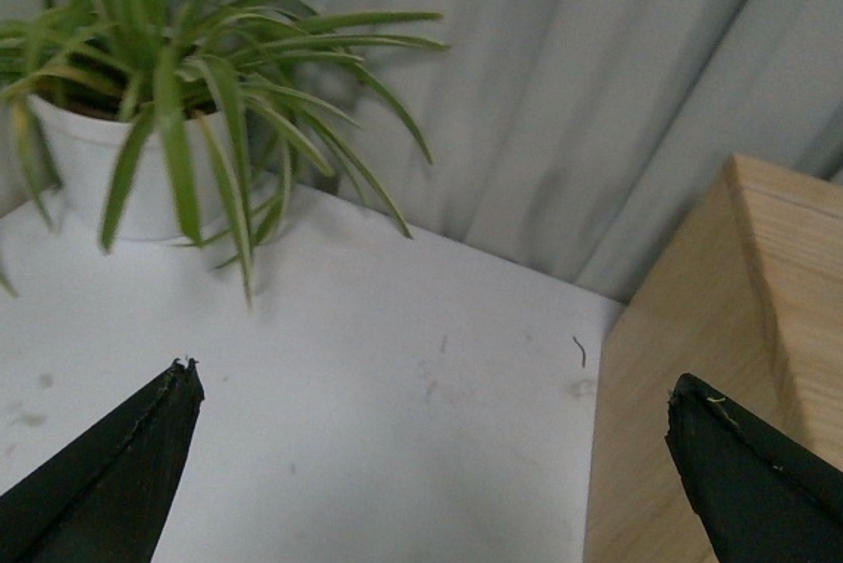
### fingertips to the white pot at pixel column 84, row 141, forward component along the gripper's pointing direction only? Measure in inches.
It's 13.3 inches.

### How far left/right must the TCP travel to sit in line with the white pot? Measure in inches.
Estimate: 8.8 inches left.

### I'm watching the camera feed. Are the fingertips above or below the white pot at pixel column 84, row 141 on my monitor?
The fingertips appear below the white pot at pixel column 84, row 141 in the 2D image.

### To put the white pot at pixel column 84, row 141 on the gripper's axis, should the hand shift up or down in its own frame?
The gripper should go down.

